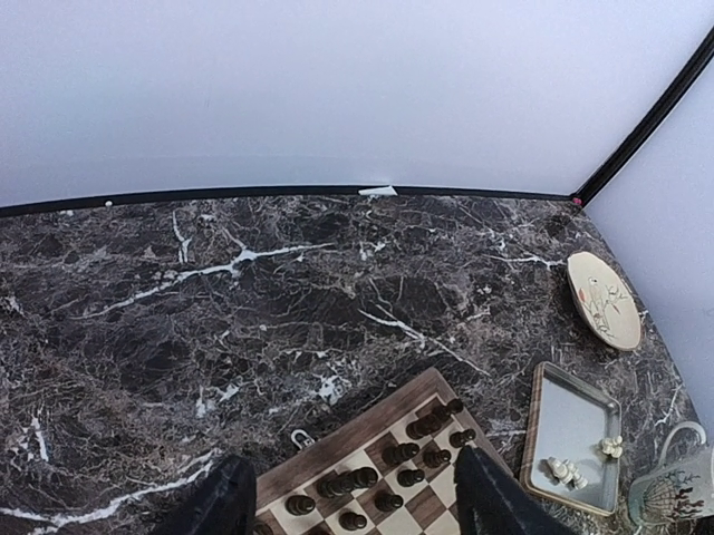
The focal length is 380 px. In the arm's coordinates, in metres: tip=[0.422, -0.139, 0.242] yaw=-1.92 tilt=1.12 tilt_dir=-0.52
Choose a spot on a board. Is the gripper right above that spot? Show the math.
Board: pixel (355, 446)
Spot straight below the gripper: (258, 504)
Error right in the image ≈ 0.073 m
Error up in the image ≈ 0.053 m
Image right, in the arm's axes = (cos(yaw), sin(yaw)) = (cos(-1.92), sin(-1.92)) = (-0.342, -0.940)
Image up, in the arm's axes = (-sin(yaw), cos(yaw)) = (0.940, -0.342)
Move = error right × image right + error up × image up = 0.073 × (-0.342, -0.940) + 0.053 × (0.940, -0.342) = (0.025, -0.087) m
Goal = tip + move = (0.422, -0.139) + (0.025, -0.087) = (0.447, -0.226) m
Distance to move = √(0.025² + (-0.087)²) = 0.091 m
Lined up (within 0.02 m)? 0.091 ≥ 0.02, so no
